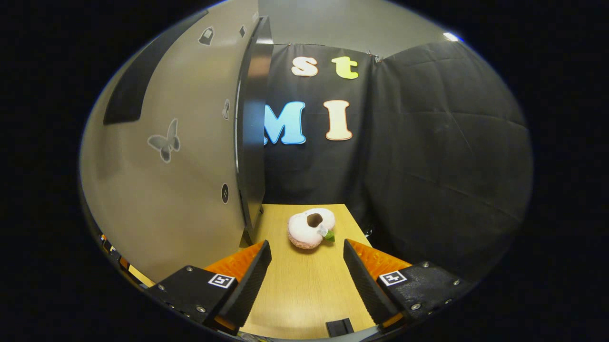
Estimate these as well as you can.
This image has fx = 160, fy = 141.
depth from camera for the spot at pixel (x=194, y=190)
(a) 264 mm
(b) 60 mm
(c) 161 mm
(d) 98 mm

c

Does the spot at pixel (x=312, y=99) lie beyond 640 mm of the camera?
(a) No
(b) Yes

b

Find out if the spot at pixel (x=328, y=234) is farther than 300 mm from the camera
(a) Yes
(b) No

a

